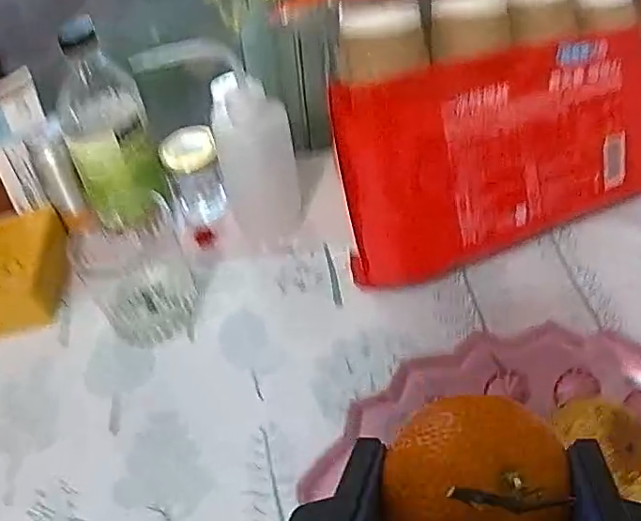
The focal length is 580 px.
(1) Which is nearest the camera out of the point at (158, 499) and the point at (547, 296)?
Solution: It's the point at (158, 499).
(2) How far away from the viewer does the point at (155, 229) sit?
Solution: The point at (155, 229) sits about 440 mm away.
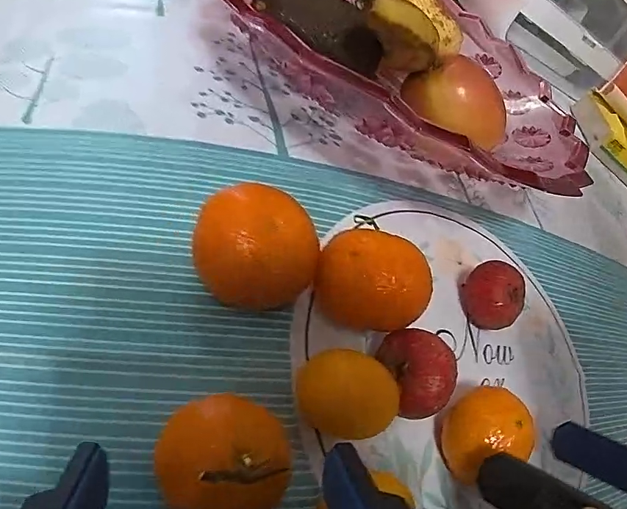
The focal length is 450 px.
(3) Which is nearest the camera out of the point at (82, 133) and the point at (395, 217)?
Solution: It's the point at (82, 133).
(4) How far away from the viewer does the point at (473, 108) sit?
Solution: The point at (473, 108) sits about 247 mm away.
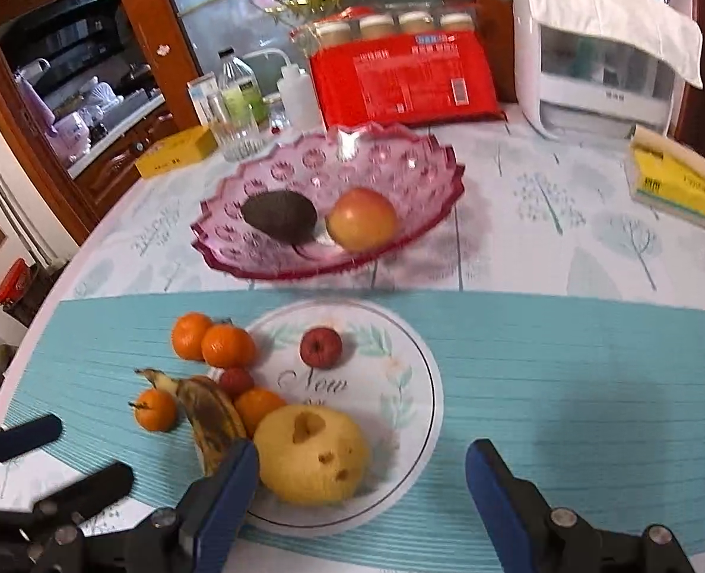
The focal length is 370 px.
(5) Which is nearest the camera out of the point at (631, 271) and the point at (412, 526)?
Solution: It's the point at (412, 526).
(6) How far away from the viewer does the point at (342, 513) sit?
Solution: The point at (342, 513) sits about 207 mm away.
